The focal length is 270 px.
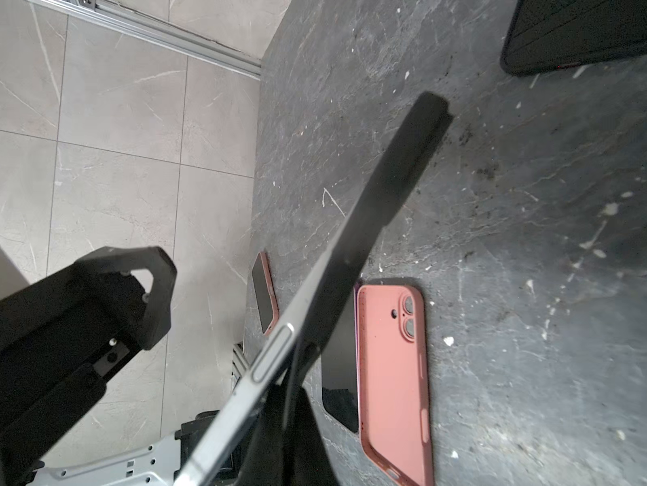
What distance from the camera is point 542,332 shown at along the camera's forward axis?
6.63 inches

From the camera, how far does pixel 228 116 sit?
0.721 m

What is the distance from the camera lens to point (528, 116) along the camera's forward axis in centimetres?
18.2

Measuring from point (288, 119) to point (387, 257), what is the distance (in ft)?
1.152

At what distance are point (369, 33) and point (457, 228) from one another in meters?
0.239

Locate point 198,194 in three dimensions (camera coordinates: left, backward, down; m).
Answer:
(0.333, -0.681, -0.120)

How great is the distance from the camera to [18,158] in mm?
489

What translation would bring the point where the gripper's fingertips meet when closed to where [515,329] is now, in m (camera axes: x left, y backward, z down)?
(-0.127, -0.086, -0.002)

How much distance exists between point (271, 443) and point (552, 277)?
0.565ft

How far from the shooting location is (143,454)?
349 millimetres

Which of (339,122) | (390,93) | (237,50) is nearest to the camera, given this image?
(390,93)

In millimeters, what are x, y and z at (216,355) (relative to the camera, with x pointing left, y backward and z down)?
(296, -710, 288)

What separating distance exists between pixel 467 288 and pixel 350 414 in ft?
0.580

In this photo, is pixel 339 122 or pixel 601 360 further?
pixel 339 122

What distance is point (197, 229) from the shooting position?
68.2cm

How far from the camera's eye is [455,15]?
0.746 feet

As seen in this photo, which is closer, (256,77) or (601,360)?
(601,360)

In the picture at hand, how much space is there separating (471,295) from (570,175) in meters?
0.083

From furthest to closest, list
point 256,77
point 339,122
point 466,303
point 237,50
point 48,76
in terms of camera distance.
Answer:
point 256,77 > point 237,50 > point 48,76 > point 339,122 > point 466,303

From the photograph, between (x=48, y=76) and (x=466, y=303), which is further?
(x=48, y=76)

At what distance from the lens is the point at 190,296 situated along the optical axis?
0.674m

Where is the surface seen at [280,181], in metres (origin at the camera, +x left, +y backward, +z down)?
(0.087, -0.518, -0.111)

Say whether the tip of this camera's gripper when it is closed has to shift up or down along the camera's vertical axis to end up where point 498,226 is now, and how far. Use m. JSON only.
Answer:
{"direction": "up", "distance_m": 0.061}

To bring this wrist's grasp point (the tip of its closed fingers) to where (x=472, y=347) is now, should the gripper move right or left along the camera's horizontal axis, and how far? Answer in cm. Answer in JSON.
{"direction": "right", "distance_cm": 11.3}

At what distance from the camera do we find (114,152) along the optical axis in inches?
22.87

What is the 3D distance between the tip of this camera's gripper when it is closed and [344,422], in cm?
24.5

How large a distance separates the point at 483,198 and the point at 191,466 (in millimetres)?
212
